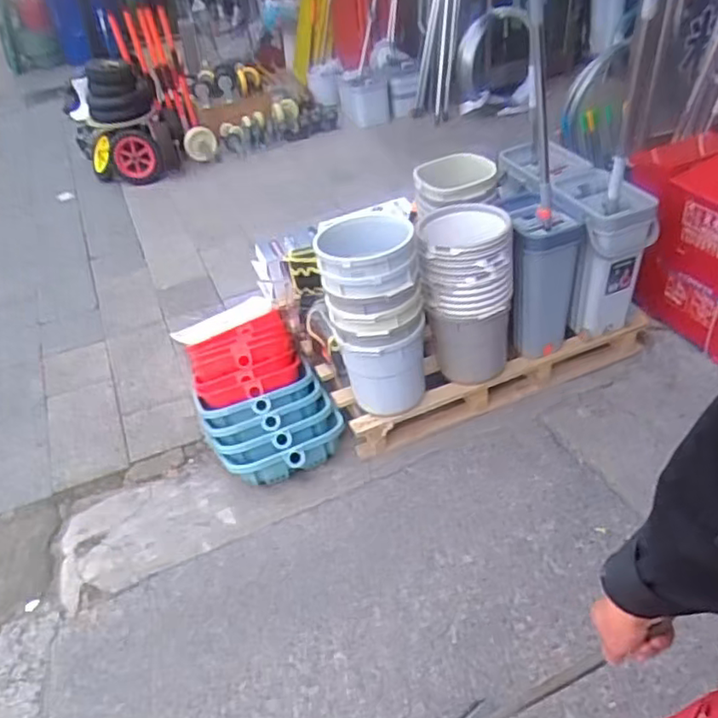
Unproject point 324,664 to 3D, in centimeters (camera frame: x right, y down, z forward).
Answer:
(-7.6, 67.1, 138.5)

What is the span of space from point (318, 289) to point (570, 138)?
139.6cm

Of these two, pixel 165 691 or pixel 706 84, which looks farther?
pixel 706 84

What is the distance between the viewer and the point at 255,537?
1633 millimetres

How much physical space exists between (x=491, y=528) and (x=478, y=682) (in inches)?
15.10

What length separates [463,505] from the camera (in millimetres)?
1646

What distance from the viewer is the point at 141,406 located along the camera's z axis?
6.916 ft

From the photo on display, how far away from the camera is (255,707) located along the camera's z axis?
1.33 metres

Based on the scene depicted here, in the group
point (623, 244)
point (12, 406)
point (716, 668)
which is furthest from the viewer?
point (12, 406)

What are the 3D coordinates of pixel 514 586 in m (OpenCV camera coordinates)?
(0.360, 0.525, 1.451)

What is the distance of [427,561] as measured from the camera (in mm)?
1536

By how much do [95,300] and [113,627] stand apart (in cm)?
130.5

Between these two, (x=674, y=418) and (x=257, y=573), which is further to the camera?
(x=674, y=418)

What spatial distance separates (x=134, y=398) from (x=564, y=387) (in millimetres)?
1362

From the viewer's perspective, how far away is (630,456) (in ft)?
5.48

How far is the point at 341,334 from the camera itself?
166.1 cm

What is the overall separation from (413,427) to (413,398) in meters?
0.08

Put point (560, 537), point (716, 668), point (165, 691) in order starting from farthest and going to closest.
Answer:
point (560, 537)
point (165, 691)
point (716, 668)

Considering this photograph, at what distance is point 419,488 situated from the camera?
170.3 cm

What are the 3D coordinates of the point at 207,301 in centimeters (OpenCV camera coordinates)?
(-56.2, -21.0, 243.2)

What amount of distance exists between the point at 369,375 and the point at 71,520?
3.020ft

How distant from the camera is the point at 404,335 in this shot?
5.466 feet

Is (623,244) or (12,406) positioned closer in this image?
(623,244)
